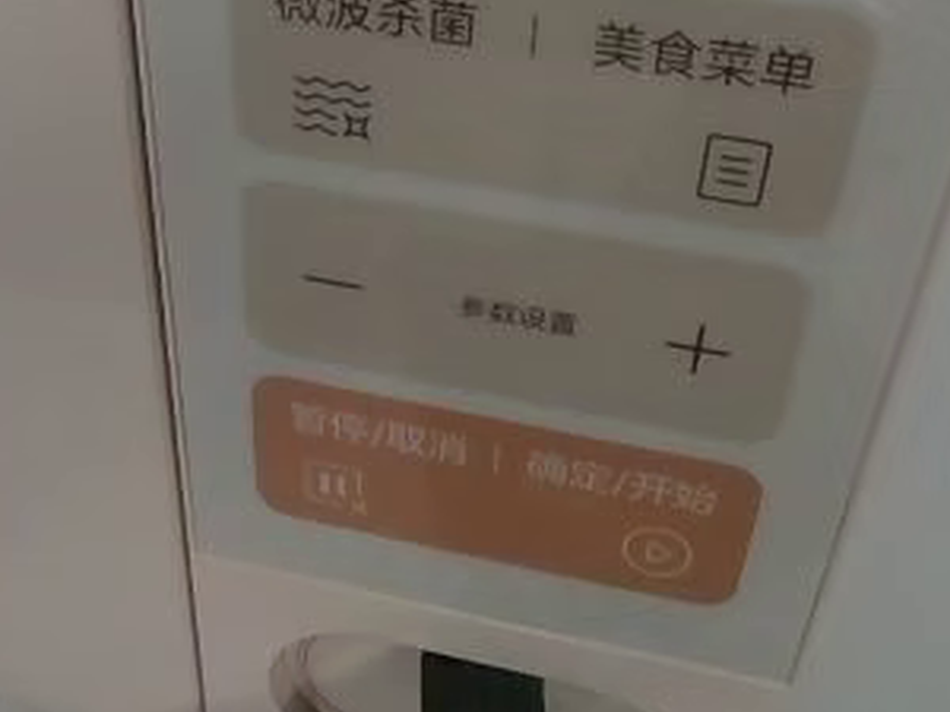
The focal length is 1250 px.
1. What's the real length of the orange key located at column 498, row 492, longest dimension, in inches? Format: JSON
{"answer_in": 2.3}
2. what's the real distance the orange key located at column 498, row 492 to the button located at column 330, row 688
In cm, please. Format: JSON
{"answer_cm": 5.2}
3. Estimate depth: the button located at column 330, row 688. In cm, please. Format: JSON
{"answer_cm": 17.7}
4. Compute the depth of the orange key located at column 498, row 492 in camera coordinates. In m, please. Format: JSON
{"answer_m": 0.145}
